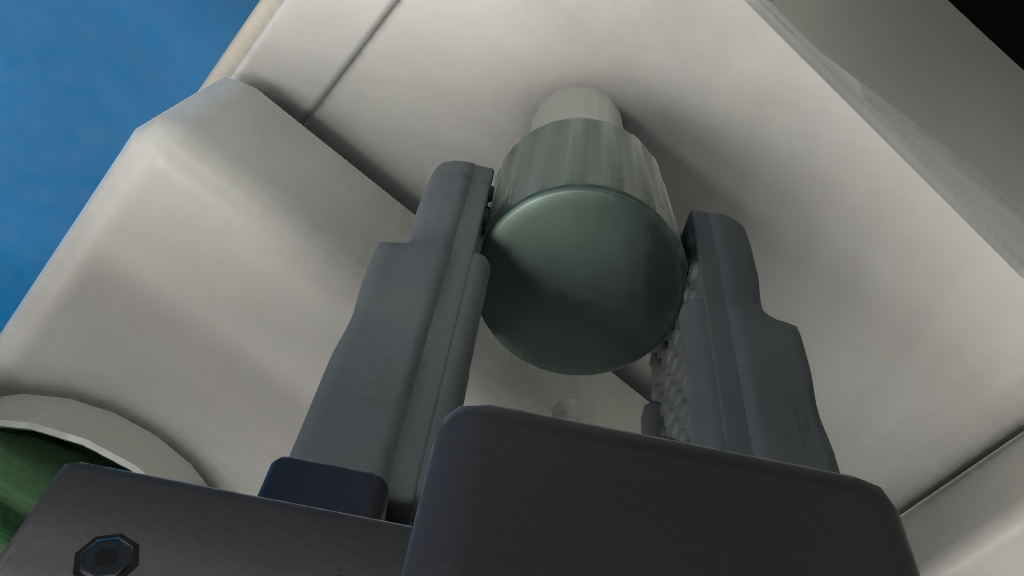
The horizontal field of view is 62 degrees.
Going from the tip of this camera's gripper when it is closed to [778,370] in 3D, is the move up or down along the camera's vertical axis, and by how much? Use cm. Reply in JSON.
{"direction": "down", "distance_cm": 1.8}

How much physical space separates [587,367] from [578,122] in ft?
0.159

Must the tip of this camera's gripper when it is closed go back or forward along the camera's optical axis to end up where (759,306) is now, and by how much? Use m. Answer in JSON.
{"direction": "back", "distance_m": 0.029}

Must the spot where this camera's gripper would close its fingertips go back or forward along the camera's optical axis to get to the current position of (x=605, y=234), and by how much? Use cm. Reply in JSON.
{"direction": "back", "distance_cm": 2.3}

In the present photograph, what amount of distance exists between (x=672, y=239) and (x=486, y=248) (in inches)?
1.17

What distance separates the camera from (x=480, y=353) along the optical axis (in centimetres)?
19.5

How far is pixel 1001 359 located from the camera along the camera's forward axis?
24.1 centimetres

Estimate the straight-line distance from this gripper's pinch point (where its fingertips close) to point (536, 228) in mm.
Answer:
24

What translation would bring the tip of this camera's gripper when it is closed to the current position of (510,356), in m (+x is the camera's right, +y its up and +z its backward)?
(-0.012, -0.023, -0.044)

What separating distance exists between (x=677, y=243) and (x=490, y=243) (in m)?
0.030

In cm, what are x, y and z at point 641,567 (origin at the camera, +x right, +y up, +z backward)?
(0.7, -1.6, -4.8)

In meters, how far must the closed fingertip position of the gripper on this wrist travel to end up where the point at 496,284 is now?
0.024

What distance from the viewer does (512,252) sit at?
13.7 cm

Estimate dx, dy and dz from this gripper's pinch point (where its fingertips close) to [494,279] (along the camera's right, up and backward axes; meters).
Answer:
(-0.015, -0.005, 0.018)

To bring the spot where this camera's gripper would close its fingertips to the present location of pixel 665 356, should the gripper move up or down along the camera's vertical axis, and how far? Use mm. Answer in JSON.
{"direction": "down", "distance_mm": 18}

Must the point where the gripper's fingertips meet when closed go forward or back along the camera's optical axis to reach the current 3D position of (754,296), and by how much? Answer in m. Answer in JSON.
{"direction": "back", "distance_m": 0.027}

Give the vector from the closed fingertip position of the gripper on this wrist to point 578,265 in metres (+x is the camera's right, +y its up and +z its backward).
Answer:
(-0.001, -0.003, 0.021)

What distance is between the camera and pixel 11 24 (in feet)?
4.741

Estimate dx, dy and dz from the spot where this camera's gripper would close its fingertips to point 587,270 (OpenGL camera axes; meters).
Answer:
(0.000, -0.004, 0.020)

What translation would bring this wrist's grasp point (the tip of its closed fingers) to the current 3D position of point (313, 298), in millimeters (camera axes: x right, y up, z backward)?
(-55, -9, -26)
